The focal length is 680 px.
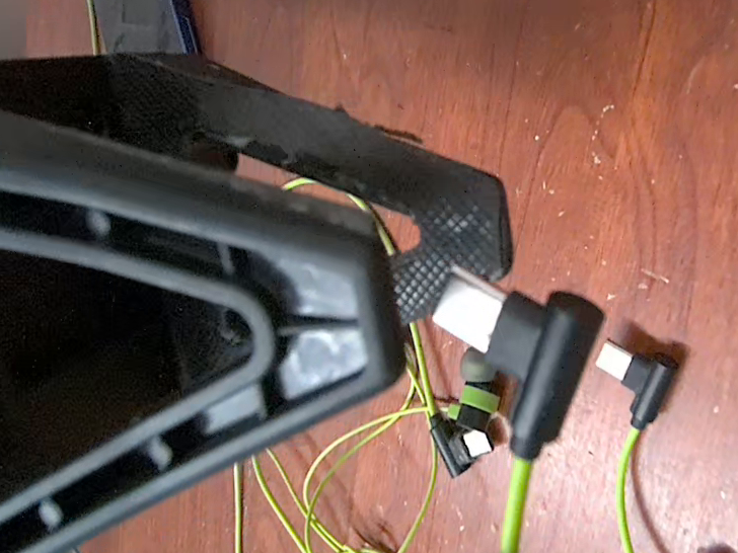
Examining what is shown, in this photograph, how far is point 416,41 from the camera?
226 mm

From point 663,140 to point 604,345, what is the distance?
2.20 inches

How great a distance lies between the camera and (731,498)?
0.162 metres

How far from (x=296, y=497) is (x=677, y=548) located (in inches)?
6.67

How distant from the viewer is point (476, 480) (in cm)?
22.8

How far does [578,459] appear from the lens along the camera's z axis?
0.197 m

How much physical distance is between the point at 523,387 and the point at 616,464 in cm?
11.9

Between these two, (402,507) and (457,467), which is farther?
(402,507)

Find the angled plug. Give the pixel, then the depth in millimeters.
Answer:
(538, 361), 83 millimeters

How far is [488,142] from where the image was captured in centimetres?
20.8

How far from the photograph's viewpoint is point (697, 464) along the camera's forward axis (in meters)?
0.167

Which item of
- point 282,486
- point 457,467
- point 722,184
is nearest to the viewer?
point 722,184

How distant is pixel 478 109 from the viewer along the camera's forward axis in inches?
8.24

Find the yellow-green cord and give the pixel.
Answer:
[516,505]

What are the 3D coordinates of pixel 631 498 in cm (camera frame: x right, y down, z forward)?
(7.3, 5.8, 18.4)

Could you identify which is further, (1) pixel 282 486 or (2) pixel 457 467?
(1) pixel 282 486

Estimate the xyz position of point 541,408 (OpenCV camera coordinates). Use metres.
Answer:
(0.022, 0.015, 0.083)

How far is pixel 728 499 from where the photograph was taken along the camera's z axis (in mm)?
162
